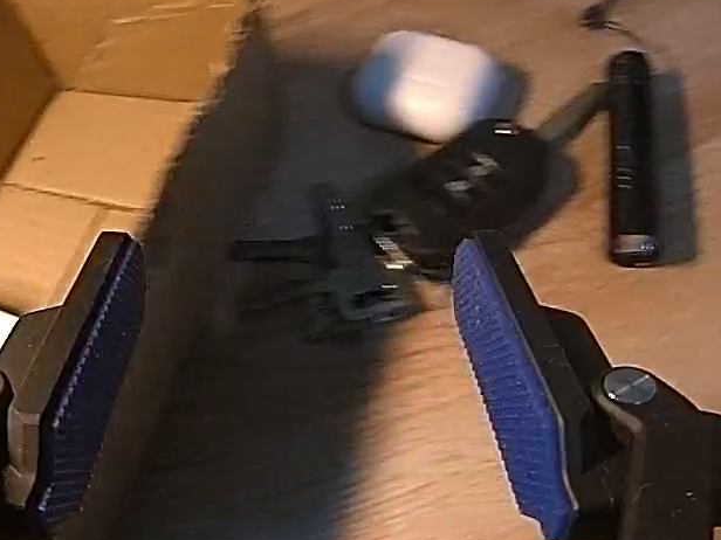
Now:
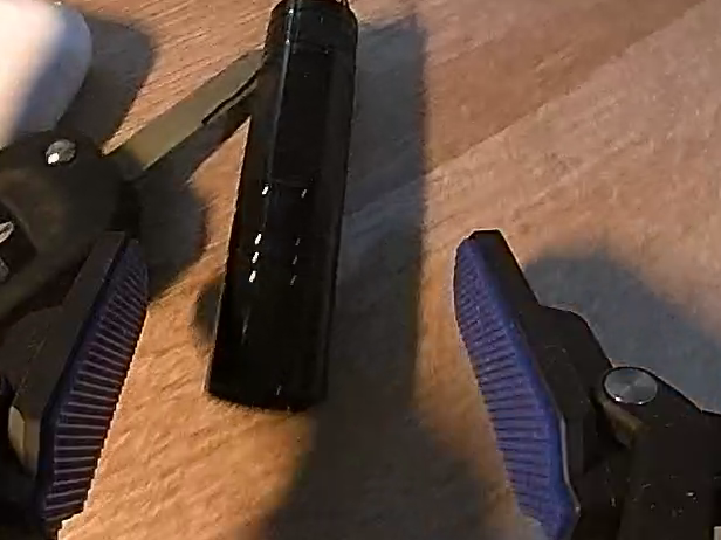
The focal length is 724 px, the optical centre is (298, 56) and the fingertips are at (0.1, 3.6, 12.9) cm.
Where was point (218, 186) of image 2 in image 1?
[581, 154]
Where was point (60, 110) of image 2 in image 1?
[490, 109]
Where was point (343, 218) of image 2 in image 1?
[657, 169]
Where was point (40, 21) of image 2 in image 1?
[476, 57]
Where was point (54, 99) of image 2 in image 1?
[488, 103]
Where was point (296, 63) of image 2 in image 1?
[627, 88]
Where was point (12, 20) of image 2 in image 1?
[459, 55]
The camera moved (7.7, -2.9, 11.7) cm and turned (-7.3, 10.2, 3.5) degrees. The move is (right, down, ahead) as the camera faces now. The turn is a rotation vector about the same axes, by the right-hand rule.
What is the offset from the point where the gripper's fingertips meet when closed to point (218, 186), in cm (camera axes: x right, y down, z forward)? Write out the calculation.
Same point in image 1: (581, 154)
Lens distortion: too large to triangulate
Estimated depth ~ 15.2 cm
Right of the camera = (x - centre x) * depth / focal length = (218 - 298) * 15.2 / 724 = -1.7 cm
Down from the camera = (y - centre y) * depth / focal length = (186 - 56) * 15.2 / 724 = 2.7 cm
From the fingertips = (right, down, depth) - fingertips = (-1.7, 2.7, 15.2) - (0.1, 3.6, 12.9) = (-1.8, -0.9, 2.3) cm
Would the fingertips close on that exact spot? no
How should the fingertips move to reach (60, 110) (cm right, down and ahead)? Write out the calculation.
Same point in image 1: (490, 109)
Lens distortion: small
With the camera's turn undone = (490, 109) rotated by (7.3, -10.2, -3.5) degrees = (357, 9)
Disparity in x = 357 - 60 = 297 px
Pixels from centre = 357 - 298 = 59 px
Depth = (focal length * move right - pixels from centre * move ahead) / disparity = (724 * 7.7 - 59 * 11.7) / 297 = (5574.8 - 690.3) / 297 = 4884.5 / 297 = 16.4 cm
Right of the camera ~ -5.6 cm
Down from the camera ~ 1.3 cm
From the fingertips = (right, down, depth) - fingertips = (-5.6, 1.3, 16.4) - (0.1, 3.6, 12.9) = (-5.7, -2.3, 3.5) cm
Would the fingertips close on that exact spot? no
